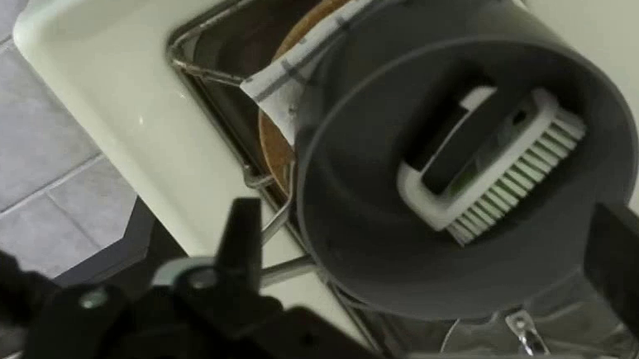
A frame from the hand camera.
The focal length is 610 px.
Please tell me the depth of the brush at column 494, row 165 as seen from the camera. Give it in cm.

34.2 cm.

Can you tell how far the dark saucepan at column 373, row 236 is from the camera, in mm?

378 mm.

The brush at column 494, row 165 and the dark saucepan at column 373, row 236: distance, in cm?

8.6 cm.

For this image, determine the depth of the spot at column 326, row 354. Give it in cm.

8.9 cm.

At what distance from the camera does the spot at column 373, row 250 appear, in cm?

36.7 cm.

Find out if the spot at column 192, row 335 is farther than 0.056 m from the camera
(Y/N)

Y.

